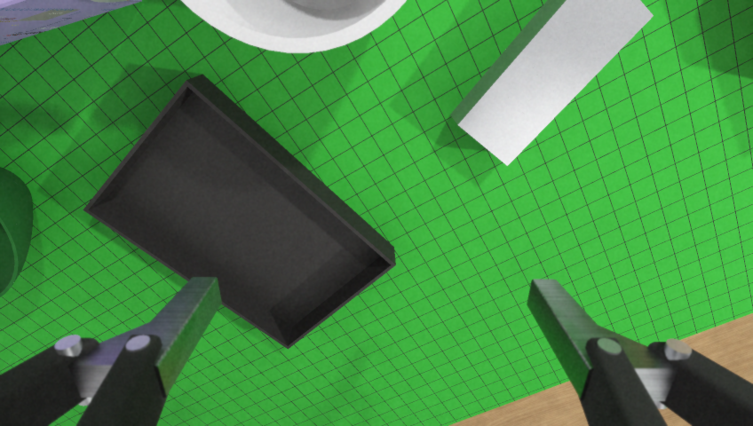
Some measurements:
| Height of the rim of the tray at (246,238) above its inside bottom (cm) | 1.7 |
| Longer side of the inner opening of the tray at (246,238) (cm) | 13.6 |
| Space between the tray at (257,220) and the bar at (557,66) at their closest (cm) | 7.6 |
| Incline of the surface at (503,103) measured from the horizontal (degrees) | 0 |
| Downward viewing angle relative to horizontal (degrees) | 63 |
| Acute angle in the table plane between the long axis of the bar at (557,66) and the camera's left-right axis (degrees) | 52 |
